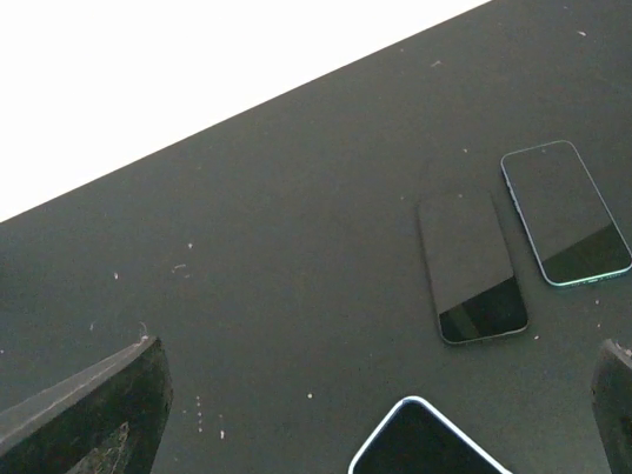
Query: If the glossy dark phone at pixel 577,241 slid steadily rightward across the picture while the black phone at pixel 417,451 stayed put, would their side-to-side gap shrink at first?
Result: no
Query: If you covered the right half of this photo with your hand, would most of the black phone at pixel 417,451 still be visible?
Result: no
